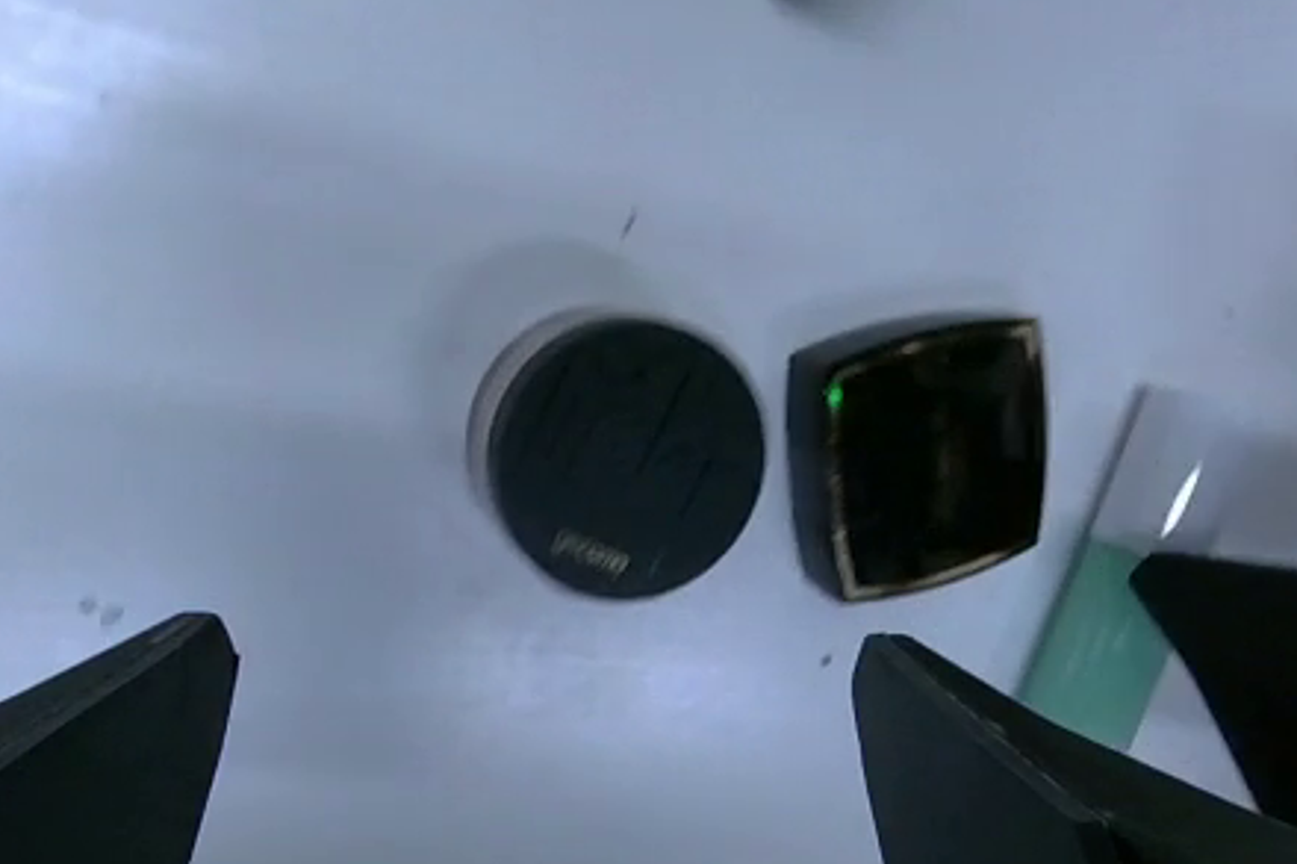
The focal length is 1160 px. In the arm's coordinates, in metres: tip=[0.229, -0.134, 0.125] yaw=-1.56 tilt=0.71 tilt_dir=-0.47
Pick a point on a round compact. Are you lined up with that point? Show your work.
Round compact: at (620, 452)
Going straight down, the gripper lands at: (364, 465)
Offset right in the picture ≈ 0.049 m
Offset up in the picture ≈ 0.004 m
Picture right, in the arm's axes = (cos(yaw), sin(yaw)) = (cos(-1.56), sin(-1.56)) = (0.011, -1.000)
Picture up, in the arm's axes = (-sin(yaw), cos(yaw)) = (1.000, 0.011)
Move = offset right · picture right + offset up · picture up = 0.049 · (0.011, -1.000) + 0.004 · (1.000, 0.011) = (0.005, -0.049) m
Goal = tip + move = (0.229, -0.134) + (0.005, -0.049) = (0.234, -0.183) m
Distance to move = √(0.005² + (-0.049)²) = 0.049 m
Lined up (within 0.02 m)? 0.049 ≥ 0.02, so no
